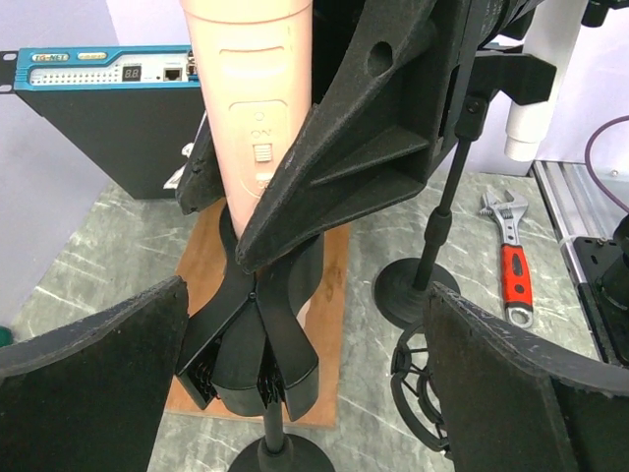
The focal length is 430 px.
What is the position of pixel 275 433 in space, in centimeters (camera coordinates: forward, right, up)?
(24.7, -2.3, -11.5)

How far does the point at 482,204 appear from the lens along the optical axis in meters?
0.669

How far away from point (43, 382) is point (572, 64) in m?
0.747

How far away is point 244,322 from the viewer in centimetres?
15.0

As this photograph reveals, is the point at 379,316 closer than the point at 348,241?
Yes

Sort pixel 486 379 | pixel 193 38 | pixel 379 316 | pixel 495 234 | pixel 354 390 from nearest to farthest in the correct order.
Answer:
1. pixel 486 379
2. pixel 193 38
3. pixel 354 390
4. pixel 379 316
5. pixel 495 234

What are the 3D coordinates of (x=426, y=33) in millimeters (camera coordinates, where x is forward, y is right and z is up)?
(120, 32, 58)

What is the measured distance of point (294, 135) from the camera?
0.442 feet

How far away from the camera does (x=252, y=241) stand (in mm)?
141

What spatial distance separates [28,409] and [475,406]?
0.290 ft

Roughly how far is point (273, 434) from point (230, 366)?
0.424 ft

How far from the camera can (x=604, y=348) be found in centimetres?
49.4

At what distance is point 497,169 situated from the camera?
75.9cm

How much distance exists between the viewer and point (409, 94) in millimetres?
146

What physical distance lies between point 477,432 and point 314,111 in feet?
0.323

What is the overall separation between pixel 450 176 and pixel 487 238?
259 millimetres

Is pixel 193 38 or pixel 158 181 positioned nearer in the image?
pixel 193 38

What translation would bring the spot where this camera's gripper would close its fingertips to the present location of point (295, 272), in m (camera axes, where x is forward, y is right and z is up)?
(0.016, -0.004, 0.004)

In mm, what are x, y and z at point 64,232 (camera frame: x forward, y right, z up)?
(595, -349, 5)

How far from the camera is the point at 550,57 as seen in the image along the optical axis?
0.945ft

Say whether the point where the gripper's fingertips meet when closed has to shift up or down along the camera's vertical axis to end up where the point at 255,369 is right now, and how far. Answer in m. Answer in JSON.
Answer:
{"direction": "down", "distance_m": 0.026}

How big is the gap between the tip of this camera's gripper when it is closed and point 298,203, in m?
0.030

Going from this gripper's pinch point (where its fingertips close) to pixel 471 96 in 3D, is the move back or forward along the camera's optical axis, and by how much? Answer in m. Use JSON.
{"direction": "forward", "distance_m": 0.195}

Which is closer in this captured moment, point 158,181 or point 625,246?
point 625,246

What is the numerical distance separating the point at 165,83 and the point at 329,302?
11.88 inches

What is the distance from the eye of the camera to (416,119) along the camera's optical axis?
151 mm

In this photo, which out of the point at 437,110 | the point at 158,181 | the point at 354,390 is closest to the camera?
the point at 437,110
